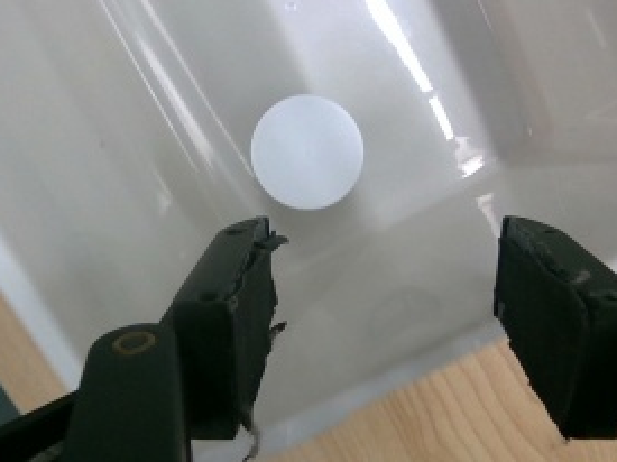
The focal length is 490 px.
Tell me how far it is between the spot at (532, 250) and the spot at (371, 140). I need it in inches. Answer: 5.8 in
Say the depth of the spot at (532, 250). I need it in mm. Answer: 83 mm
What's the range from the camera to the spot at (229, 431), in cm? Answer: 7.9 cm
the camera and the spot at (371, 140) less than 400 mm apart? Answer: yes
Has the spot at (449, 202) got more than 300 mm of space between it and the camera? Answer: no
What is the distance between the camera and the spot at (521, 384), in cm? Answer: 24.2 cm
